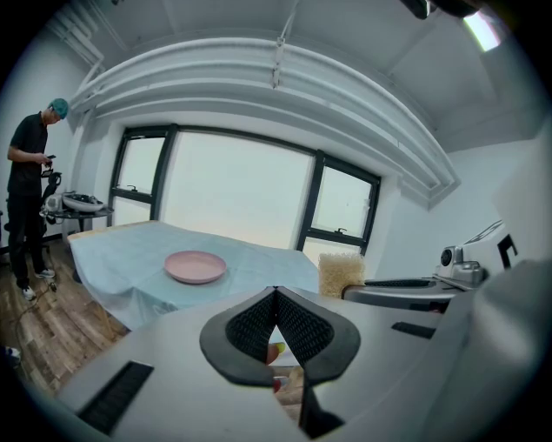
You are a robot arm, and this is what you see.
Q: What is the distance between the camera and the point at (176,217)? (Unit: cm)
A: It's 126.6 cm away.
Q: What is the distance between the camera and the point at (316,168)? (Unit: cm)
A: It's 131.8 cm away.
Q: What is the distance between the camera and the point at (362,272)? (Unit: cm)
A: It's 11.2 cm away.
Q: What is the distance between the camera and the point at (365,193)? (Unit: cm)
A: It's 149.6 cm away.
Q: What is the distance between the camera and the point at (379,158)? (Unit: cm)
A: It's 112.4 cm away.
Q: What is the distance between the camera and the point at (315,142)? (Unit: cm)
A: It's 116.5 cm away.
